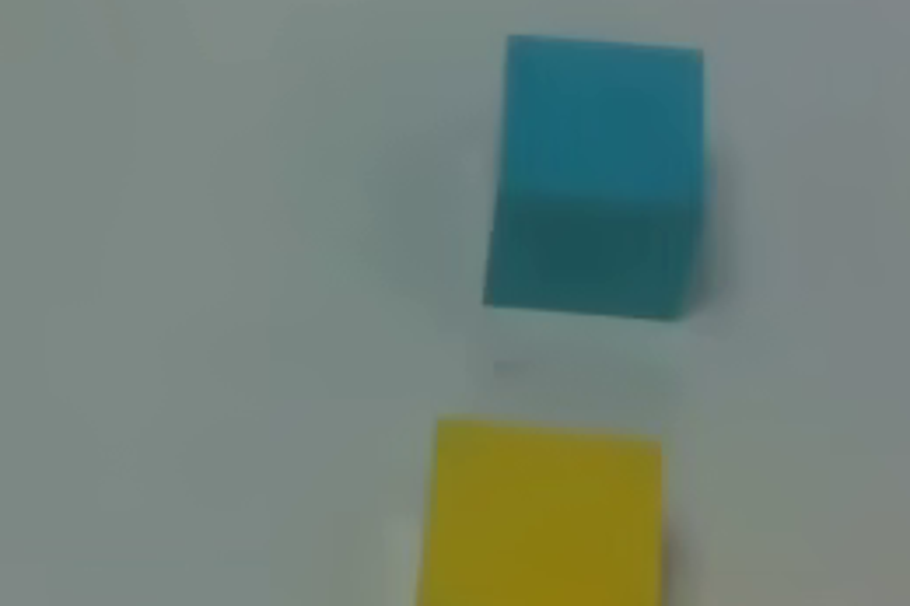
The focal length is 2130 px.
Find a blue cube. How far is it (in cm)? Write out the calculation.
Pixel: (593, 180)
Endpoints: (591, 314), (614, 42)
Size in pixels = sqrt((614 - 591)**2 + (314 - 42)**2) = 273 px
Physical size ~ 5.4 cm
Distance = focal length * physical size / size in pixels = 2130 * 5.4 / 273 = 42.1 cm
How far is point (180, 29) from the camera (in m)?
0.48
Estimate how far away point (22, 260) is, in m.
0.44
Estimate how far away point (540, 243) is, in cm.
41.4
